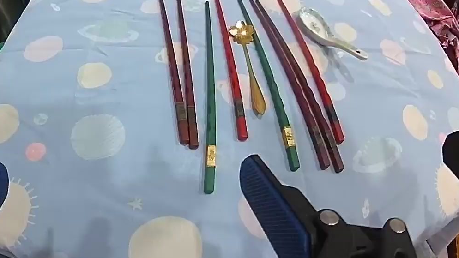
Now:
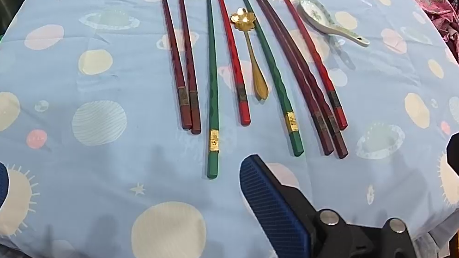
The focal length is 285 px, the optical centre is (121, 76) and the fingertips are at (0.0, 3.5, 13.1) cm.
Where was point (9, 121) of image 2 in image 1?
[8, 133]
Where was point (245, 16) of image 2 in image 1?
[244, 29]
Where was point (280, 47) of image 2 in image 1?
[279, 61]
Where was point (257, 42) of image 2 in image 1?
[255, 56]
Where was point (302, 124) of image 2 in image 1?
[299, 139]
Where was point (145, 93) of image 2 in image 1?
[143, 107]
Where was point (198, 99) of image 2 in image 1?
[196, 114]
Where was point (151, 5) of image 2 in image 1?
[150, 17]
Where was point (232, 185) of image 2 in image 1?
[229, 199]
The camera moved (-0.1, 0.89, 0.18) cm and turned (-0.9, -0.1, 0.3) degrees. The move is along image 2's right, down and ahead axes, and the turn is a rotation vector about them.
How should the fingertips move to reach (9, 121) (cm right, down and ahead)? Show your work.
Same point in image 1: (8, 133)
Lens distortion: small
Without the rotation = (8, 133) rotated by (0.9, 0.1, -0.3) degrees = (9, 129)
Disparity in y = 129 - 121 = 8 px, too small to triangulate
Depth by eye: about 25.6 cm
Right of the camera: about -10.8 cm
Down from the camera: about 4.3 cm
From the fingertips = (right, down, depth) - fingertips = (-10.8, 4.3, 25.6) - (0.0, 3.5, 13.1) = (-10.8, 0.8, 12.5) cm
Between the fingers? no
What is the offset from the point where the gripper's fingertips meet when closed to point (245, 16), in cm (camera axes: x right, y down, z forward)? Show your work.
Same point in image 1: (244, 29)
Lens distortion: too large to triangulate
Depth by eye: about 29.2 cm
Right of the camera: about 13.8 cm
Down from the camera: about -6.6 cm
From the fingertips = (right, down, depth) - fingertips = (13.8, -6.6, 29.2) - (0.0, 3.5, 13.1) = (13.8, -10.1, 16.1) cm
Between the fingers? no
